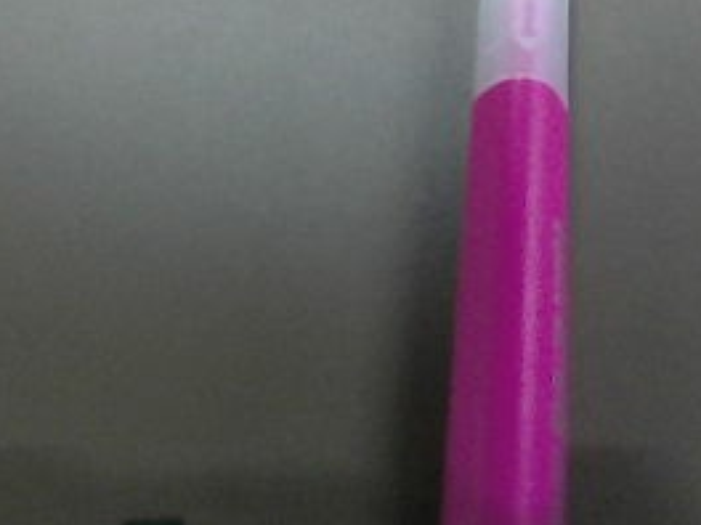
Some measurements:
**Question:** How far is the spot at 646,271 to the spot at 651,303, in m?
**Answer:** About 0.005 m apart.

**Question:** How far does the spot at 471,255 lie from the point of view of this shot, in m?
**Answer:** About 0.181 m.

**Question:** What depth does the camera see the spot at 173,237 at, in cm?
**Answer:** That's 19.7 cm.

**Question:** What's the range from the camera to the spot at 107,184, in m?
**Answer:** I'd say 0.203 m.

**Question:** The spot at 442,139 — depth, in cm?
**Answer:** Approximately 20.2 cm.

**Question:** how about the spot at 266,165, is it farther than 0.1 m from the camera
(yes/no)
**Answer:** yes

